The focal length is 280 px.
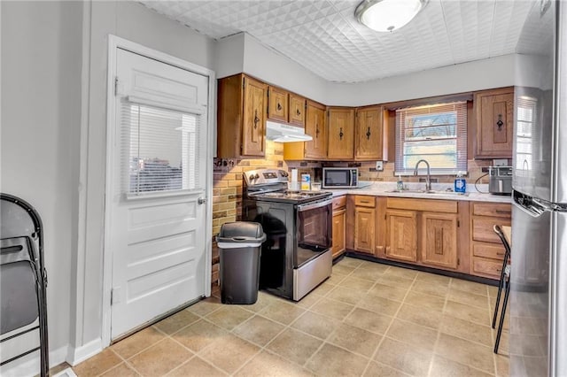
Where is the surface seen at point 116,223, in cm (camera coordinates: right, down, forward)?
(-118, 25, 196)

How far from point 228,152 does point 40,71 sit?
4.54 ft

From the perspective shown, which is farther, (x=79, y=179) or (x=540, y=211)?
(x=79, y=179)

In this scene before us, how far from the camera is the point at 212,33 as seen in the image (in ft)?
8.16

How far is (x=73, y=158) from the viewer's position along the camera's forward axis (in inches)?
68.9

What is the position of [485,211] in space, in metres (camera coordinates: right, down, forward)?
(2.12, 0.24, 2.92)

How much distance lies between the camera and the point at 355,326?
7.11ft

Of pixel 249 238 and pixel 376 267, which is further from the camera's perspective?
pixel 376 267

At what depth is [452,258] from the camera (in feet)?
10.2

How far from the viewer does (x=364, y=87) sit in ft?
12.9

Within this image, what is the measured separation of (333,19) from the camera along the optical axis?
2289 mm

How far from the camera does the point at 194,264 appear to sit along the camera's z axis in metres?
2.55

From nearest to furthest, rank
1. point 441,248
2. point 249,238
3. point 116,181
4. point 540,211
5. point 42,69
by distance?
point 540,211 → point 42,69 → point 116,181 → point 249,238 → point 441,248

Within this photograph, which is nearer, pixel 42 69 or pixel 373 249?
pixel 42 69

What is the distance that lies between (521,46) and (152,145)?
2.23 m

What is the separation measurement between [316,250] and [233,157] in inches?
50.5

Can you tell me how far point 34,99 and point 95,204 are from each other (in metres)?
0.69

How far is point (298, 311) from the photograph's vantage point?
239cm

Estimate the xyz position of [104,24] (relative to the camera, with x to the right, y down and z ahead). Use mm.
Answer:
(-1170, -1072, 1807)

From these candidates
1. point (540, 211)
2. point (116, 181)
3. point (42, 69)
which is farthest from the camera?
point (116, 181)

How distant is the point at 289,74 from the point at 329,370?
280cm

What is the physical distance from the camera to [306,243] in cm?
274

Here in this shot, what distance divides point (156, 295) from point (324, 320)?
1382 mm
